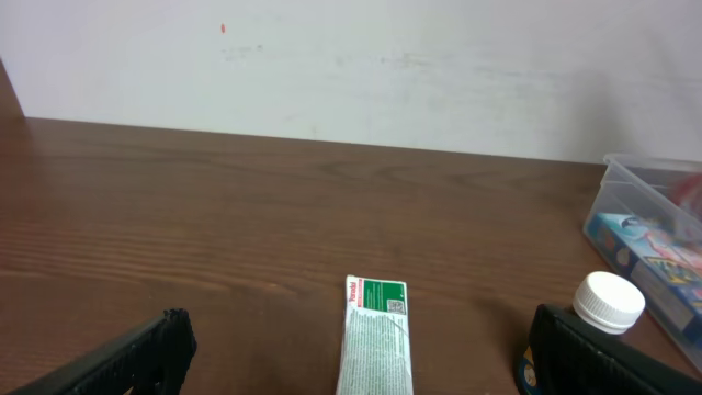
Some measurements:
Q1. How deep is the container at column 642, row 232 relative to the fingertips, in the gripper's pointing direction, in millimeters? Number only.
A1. 234

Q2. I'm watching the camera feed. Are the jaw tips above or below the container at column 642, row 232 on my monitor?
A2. below

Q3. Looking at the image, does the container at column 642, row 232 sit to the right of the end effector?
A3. yes

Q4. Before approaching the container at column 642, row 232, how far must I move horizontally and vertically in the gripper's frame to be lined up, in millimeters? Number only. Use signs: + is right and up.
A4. [290, -115]

